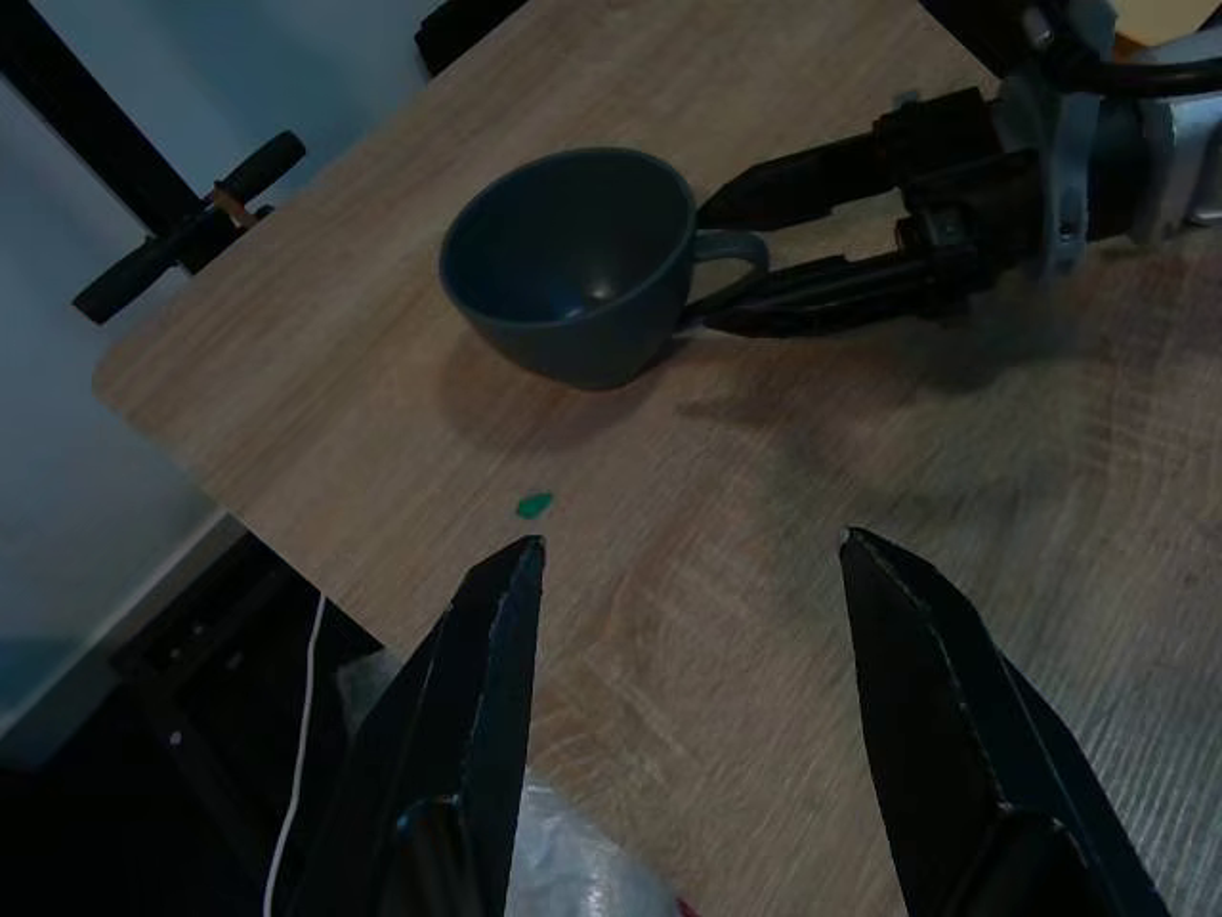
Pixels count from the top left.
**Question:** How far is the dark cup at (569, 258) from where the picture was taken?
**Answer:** ~0.341 m

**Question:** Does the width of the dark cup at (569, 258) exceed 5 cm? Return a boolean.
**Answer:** true

